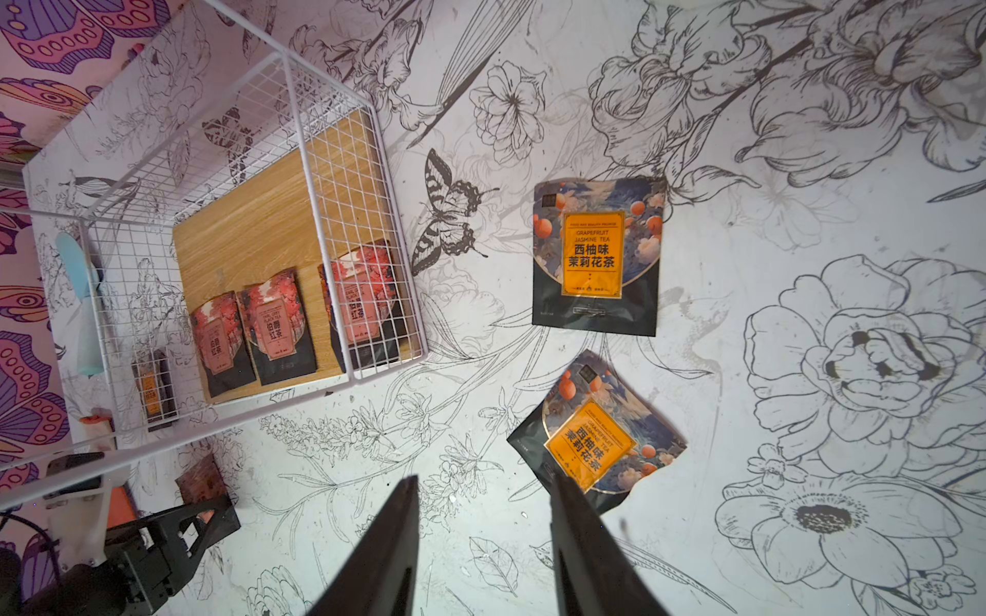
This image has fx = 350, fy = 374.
> Along the gripper's pointing direction, would the reddish tea bag at pixel (x=282, y=349) lie beyond a 50 cm advance?
(A) Yes (B) No
B
> Operator check: the reddish tea bag at pixel (x=282, y=349) left or right of TCP?
(A) left (B) right
A
> How far does the hand need to go straight ahead to be even with the reddish-pink label at pixel (x=272, y=313)?
(A) 22.1 cm (B) 41.9 cm (C) 79.5 cm (D) 11.7 cm
A
> left or right to line up w/ the reddish-pink label at pixel (x=272, y=313)?
(A) right (B) left
B
